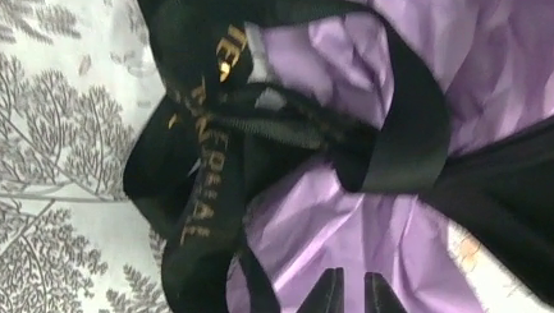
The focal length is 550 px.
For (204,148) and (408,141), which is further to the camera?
(204,148)

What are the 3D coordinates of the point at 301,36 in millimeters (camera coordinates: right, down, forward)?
(11, -47, 222)

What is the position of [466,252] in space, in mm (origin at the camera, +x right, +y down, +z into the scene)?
(103, 52, 286)

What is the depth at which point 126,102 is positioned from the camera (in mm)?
236

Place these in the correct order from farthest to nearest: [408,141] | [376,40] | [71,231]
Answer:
1. [71,231]
2. [376,40]
3. [408,141]

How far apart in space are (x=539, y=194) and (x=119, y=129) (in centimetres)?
16.4

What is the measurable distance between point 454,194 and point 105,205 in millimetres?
140

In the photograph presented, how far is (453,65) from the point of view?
0.757ft

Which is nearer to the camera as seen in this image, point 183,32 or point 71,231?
point 183,32

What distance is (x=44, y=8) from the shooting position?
0.228m

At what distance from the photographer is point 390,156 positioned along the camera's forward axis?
0.182 m

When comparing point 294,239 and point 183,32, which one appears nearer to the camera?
point 183,32

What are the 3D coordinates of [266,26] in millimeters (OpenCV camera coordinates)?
(-3, -46, 206)

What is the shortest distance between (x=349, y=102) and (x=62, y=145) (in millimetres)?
113

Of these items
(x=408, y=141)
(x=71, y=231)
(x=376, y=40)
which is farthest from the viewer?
(x=71, y=231)

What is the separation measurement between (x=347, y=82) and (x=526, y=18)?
91 millimetres

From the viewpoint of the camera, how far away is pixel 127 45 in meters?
0.236

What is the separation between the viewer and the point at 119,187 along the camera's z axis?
0.235 m

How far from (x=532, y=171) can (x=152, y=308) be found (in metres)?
0.163

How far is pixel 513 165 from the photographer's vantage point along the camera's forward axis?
17.5 centimetres

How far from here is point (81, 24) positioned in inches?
9.10

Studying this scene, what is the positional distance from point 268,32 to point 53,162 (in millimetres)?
98

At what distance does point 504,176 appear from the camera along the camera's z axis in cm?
18.6
